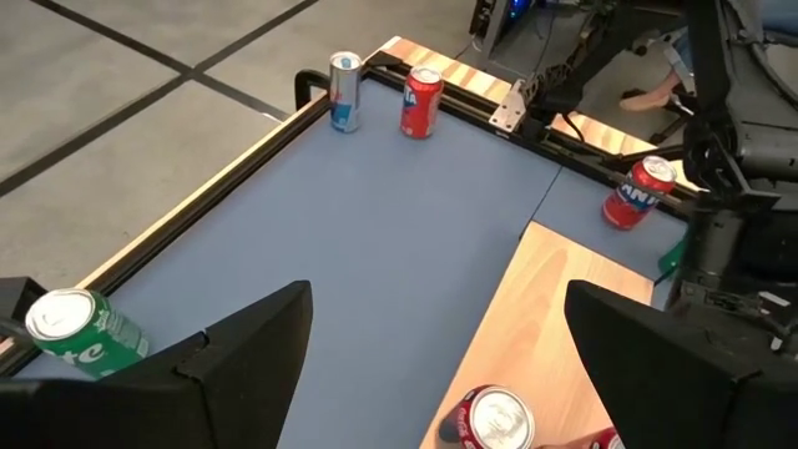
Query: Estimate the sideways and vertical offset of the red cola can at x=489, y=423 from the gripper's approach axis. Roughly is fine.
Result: In the gripper's frame, pointing the fingers straight at the red cola can at x=489, y=423 calls for a shift of 6 cm right and 21 cm down.
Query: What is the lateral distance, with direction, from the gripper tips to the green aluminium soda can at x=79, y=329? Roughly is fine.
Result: 31 cm left, approximately.
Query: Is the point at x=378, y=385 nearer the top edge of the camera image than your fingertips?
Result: No.
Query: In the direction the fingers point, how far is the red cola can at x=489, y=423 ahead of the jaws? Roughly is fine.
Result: Around 16 cm to go.
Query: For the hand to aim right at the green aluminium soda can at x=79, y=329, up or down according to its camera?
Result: Down, in the camera frame.
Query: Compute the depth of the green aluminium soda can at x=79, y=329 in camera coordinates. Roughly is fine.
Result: Somewhere near 37 cm.
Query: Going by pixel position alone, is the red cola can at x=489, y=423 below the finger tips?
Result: Yes.
